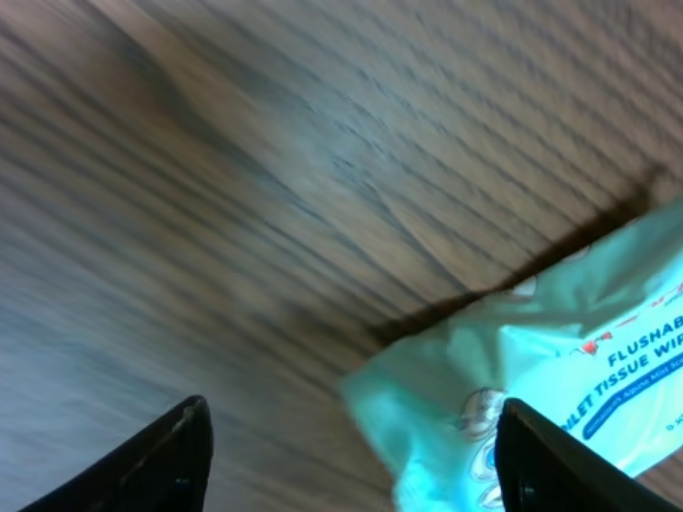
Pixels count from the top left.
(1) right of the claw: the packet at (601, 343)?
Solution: Yes.
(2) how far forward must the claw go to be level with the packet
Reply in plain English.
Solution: To be level with the packet, the gripper must still advance 1.2 in.
